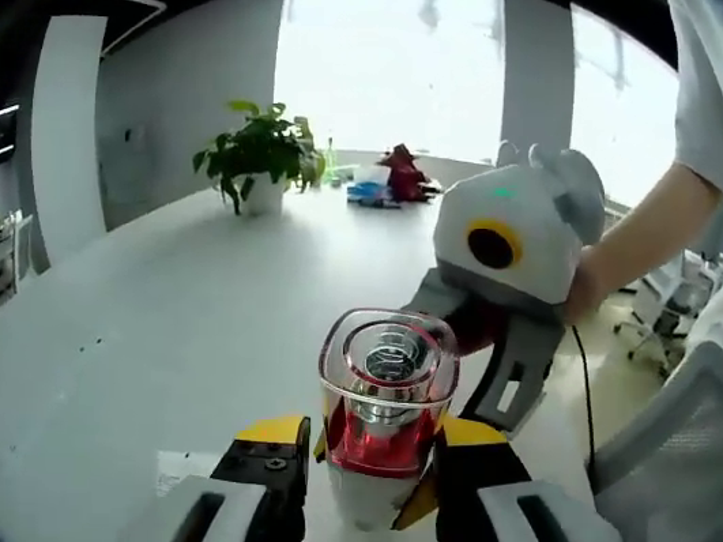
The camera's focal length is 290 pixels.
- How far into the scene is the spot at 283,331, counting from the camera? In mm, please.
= 340
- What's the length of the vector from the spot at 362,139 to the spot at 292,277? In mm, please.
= 1973
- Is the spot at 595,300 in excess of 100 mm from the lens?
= yes
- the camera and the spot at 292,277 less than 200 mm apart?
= no
